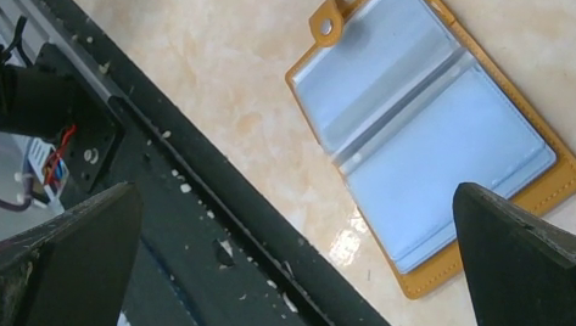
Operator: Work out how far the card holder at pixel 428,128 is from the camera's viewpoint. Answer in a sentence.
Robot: I'd say 0.263 metres.
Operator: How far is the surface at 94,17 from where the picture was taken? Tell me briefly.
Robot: 0.521 metres from the camera.
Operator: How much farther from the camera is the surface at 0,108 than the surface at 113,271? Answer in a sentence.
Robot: The surface at 0,108 sits 0.310 metres further back.
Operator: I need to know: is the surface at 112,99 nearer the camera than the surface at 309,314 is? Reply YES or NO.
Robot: NO.
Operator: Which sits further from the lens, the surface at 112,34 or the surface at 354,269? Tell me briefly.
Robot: Farther: the surface at 112,34
